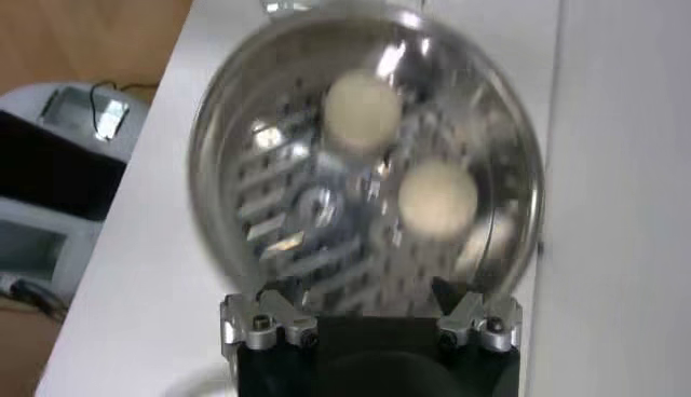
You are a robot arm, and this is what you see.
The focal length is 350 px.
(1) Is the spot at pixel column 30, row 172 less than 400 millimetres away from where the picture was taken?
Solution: No.
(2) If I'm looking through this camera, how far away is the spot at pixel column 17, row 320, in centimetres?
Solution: It's about 100.5 centimetres away.
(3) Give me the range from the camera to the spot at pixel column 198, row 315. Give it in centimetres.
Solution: Roughly 44.1 centimetres from the viewpoint.
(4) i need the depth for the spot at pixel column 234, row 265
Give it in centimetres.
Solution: It's roughly 28.8 centimetres from the lens.
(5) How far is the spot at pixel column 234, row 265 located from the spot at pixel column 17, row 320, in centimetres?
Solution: Somewhere around 115.2 centimetres.
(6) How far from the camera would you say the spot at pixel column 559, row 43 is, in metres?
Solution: The depth is 0.621 metres.
